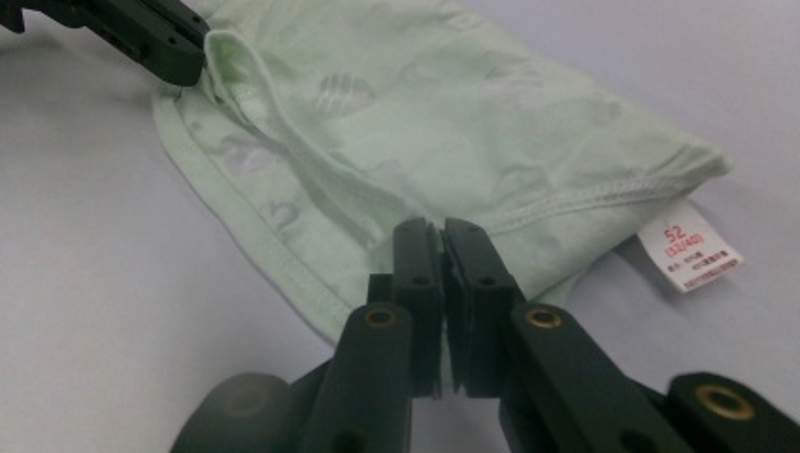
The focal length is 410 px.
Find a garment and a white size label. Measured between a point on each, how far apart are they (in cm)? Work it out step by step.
Garment: pixel (453, 123), depth ~ 13.6 cm
White size label: pixel (689, 248), depth ~ 12.2 cm
Offset in the image plane ~ 8.0 cm
Depth offset = 13.6 - 12.2 = 1.4 cm
Distance = sqrt(offset in the image plane**2 + depth offset**2) = sqrt(8.0**2 + 1.4**2) = 8.1 cm
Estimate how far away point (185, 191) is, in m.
0.154
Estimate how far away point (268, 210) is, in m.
0.136
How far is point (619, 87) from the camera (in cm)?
15.4
